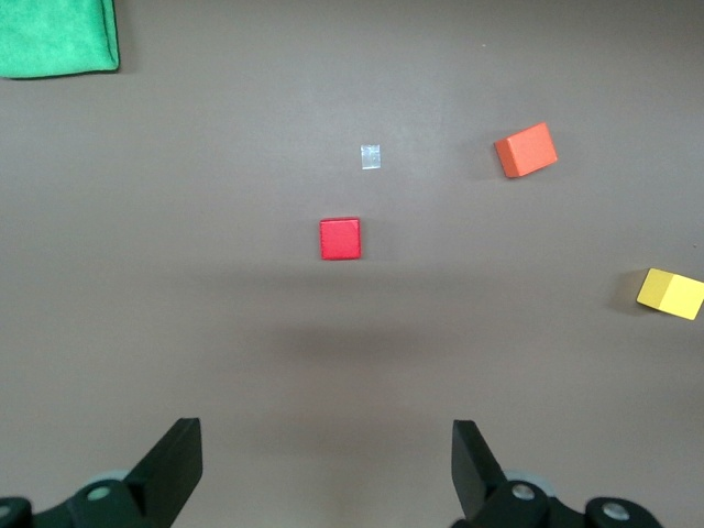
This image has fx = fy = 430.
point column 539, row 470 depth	63.1 cm.
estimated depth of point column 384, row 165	55.2 cm.
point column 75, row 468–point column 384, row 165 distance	63.4 cm.
